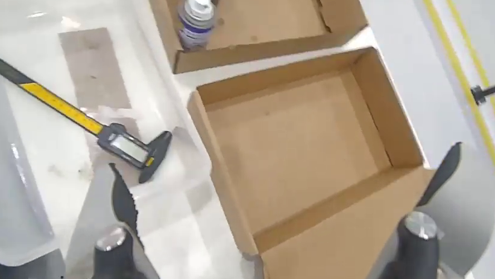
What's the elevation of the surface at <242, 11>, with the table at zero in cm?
0.0
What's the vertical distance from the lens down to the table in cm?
39.4
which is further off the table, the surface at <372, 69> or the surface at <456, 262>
surface at <456, 262>
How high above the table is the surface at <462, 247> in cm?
33.6
